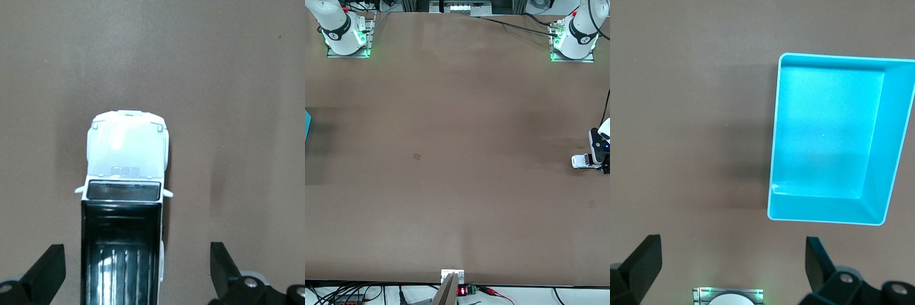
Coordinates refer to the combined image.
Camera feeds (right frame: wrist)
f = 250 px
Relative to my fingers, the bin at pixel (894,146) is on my right.
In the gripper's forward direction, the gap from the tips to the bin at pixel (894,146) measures 12.1in.
